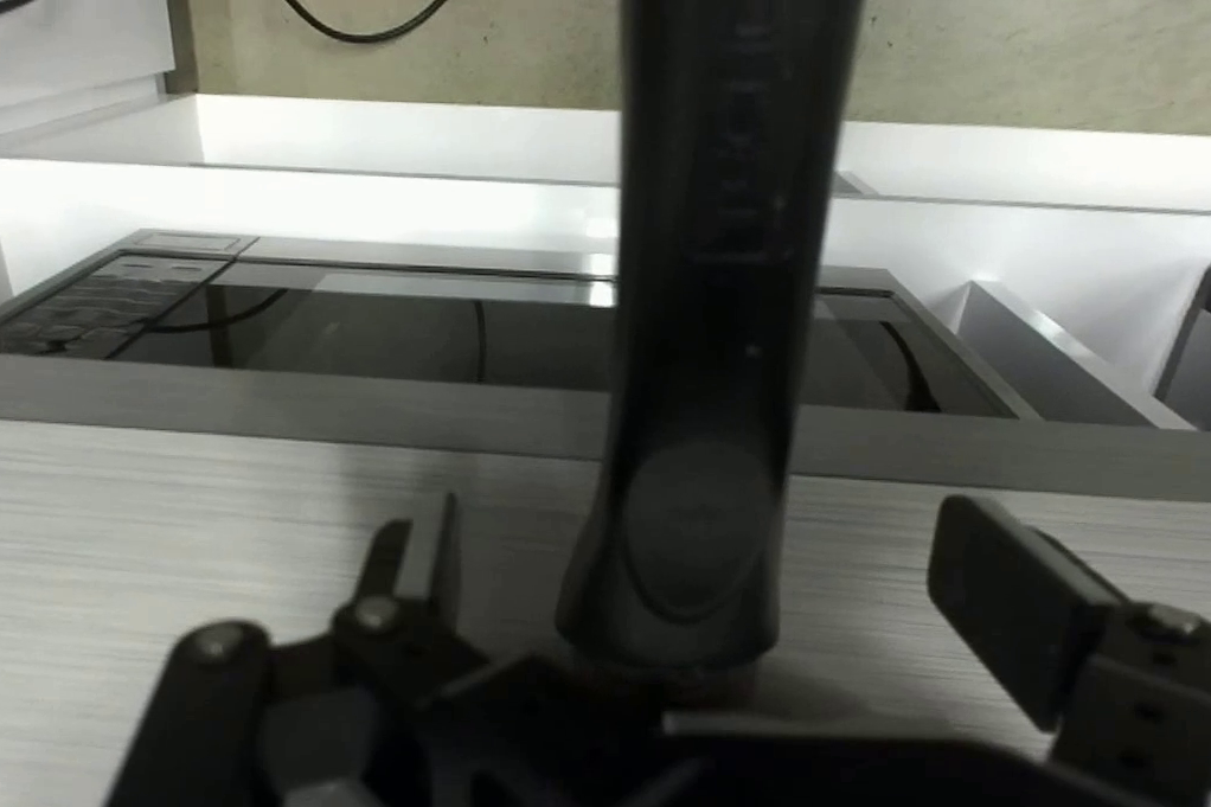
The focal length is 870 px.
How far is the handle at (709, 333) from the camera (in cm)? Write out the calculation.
True span ≈ 2.3 cm
Edge pixels: (617, 324), (806, 344)
Span in pixels = √((806 - 617)² + (344 - 324)²) = 190 px
Depth = focal length · true span / span in pixels = 870 · 2.3 / 190 = 10.5 cm
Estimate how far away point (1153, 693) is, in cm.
9.4
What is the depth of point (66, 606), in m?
0.238
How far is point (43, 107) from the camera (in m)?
0.749
